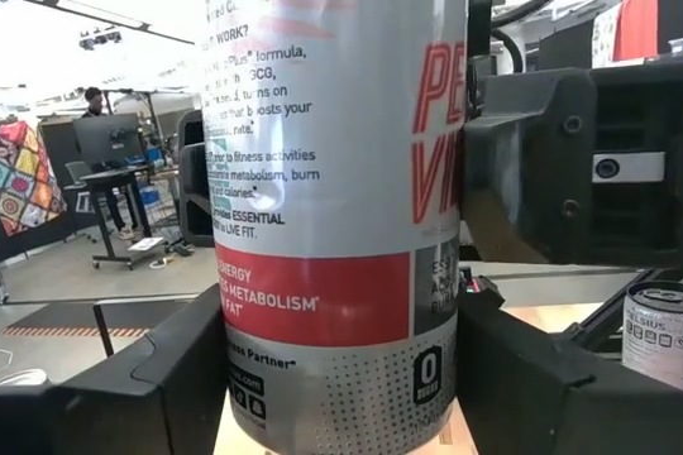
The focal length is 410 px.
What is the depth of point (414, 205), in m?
0.073
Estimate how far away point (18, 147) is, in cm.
508.0
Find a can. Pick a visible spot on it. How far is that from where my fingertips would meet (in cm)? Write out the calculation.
Where the fingertips would meet: at (337, 302), depth ≈ 11.0 cm
Can: at (334, 92), depth ≈ 6.7 cm
Ahead = object depth - fingertip depth = 6.7 - 11.0 = -4.3 cm
Right of the fingertips ≈ -0.4 cm
Down from the fingertips ≈ -4.2 cm
Straight-line distance = √(ahead² + right² + down²) = √((-4.3)² + (-0.4)² + (-4.2)²) = 6.0 cm
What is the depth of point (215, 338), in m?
0.084
